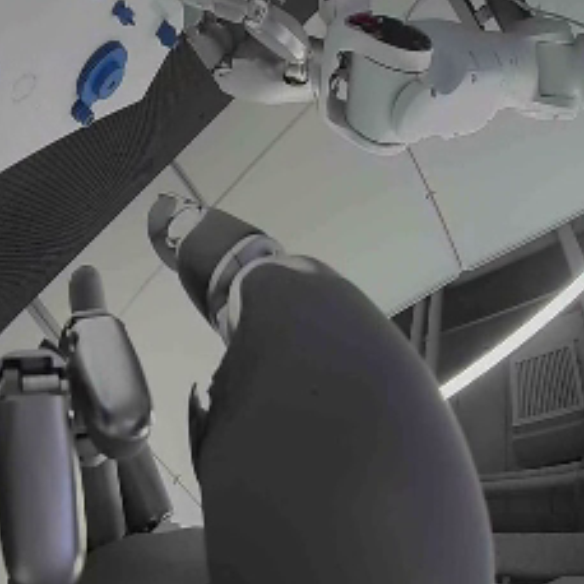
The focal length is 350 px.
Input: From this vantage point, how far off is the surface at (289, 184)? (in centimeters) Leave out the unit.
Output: 164.8
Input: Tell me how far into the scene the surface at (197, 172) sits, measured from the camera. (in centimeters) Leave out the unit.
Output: 153.8
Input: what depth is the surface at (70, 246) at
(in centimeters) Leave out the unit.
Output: 70.5
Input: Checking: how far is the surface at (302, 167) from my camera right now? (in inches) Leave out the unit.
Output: 63.9
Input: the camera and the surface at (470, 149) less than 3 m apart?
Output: yes
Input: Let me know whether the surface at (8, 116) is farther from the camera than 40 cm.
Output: no
